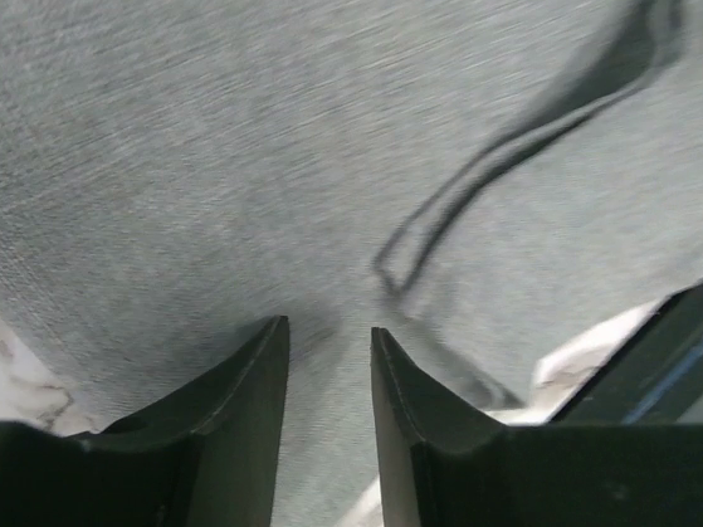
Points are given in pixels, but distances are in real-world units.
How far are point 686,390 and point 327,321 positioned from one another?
0.30 metres

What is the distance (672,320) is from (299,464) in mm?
230

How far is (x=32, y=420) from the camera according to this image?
13.3 cm

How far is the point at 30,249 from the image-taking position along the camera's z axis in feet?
0.38

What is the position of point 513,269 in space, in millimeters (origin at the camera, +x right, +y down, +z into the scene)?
(64, 3, 195)

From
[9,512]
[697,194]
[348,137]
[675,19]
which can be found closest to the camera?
[9,512]

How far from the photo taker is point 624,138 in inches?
7.49

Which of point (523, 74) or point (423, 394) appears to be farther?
point (523, 74)

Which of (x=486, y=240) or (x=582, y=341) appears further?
(x=582, y=341)

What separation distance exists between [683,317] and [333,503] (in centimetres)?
22.8

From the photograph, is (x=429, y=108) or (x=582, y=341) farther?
(x=582, y=341)

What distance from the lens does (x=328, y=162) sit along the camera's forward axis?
0.454 ft

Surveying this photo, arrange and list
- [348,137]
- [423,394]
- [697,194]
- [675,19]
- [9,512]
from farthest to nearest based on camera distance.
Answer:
[697,194] > [675,19] > [348,137] > [423,394] > [9,512]

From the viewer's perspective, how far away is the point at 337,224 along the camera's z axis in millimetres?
149

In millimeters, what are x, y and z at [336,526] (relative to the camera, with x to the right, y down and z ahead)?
(-7, 123, 227)

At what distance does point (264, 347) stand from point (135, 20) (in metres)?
0.08

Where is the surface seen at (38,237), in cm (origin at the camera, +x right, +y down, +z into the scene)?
(-7.3, -0.6, 11.4)

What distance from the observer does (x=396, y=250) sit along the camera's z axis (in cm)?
16.3

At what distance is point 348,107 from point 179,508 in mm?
107

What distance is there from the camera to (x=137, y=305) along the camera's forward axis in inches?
5.21

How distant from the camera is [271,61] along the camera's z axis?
119mm

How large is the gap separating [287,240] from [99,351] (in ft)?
0.20

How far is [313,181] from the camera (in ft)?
0.46
